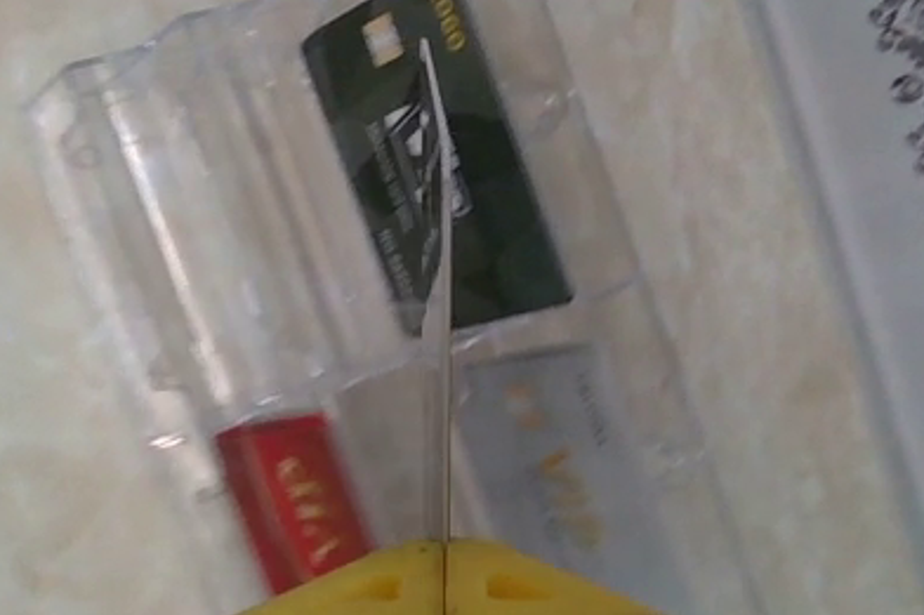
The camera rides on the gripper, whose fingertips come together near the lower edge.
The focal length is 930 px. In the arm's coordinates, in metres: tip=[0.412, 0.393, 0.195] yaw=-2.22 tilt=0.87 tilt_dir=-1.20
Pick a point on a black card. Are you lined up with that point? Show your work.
Black card: at (477, 170)
Where the gripper would land if lowered straight down: (79, 525)
Gap right in the picture ≈ 0.067 m
Gap up in the picture ≈ 0.084 m
Picture right, in the arm's axes = (cos(yaw), sin(yaw)) = (cos(-2.22), sin(-2.22)) = (-0.605, -0.797)
Picture up, in the arm's axes = (-sin(yaw), cos(yaw)) = (0.797, -0.605)
Move = gap right · picture right + gap up · picture up = 0.067 · (-0.605, -0.797) + 0.084 · (0.797, -0.605) = (0.026, -0.104) m
Target = tip + move = (0.412, 0.393) + (0.026, -0.104) = (0.438, 0.289) m
Distance to move = √(0.026² + (-0.104)²) = 0.107 m
Lined up (within 0.02 m)? 0.107 ≥ 0.02, so no
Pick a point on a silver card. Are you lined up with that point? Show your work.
Silver card: at (571, 465)
Where the gripper would land if lowered straight down: (79, 525)
Gap right in the picture ≈ 0.106 m
Gap up in the picture ≈ 0.015 m
Picture right, in the arm's axes = (cos(yaw), sin(yaw)) = (cos(-2.22), sin(-2.22)) = (-0.605, -0.797)
Picture up, in the arm's axes = (-sin(yaw), cos(yaw)) = (0.797, -0.605)
Move = gap right · picture right + gap up · picture up = 0.106 · (-0.605, -0.797) + 0.015 · (0.797, -0.605) = (-0.052, -0.094) m
Target = tip + move = (0.412, 0.393) + (-0.052, -0.094) = (0.360, 0.299) m
Distance to move = √((-0.052)² + (-0.094)²) = 0.107 m
Lined up (within 0.02 m)? 0.107 ≥ 0.02, so no
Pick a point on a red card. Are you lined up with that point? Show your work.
Red card: at (288, 524)
Where the gripper would land if lowered straight down: (79, 525)
Gap right in the picture ≈ 0.046 m
Gap up in the picture ≈ 0.000 m
Picture right, in the arm's axes = (cos(yaw), sin(yaw)) = (cos(-2.22), sin(-2.22)) = (-0.605, -0.797)
Picture up, in the arm's axes = (-sin(yaw), cos(yaw)) = (0.797, -0.605)
Move = gap right · picture right + gap up · picture up = 0.046 · (-0.605, -0.797) + 0.000 · (0.797, -0.605) = (-0.028, -0.037) m
Target = tip + move = (0.412, 0.393) + (-0.028, -0.037) = (0.384, 0.356) m
Distance to move = √((-0.028)² + (-0.037)²) = 0.046 m
Lined up (within 0.02 m)? 0.046 ≥ 0.02, so no
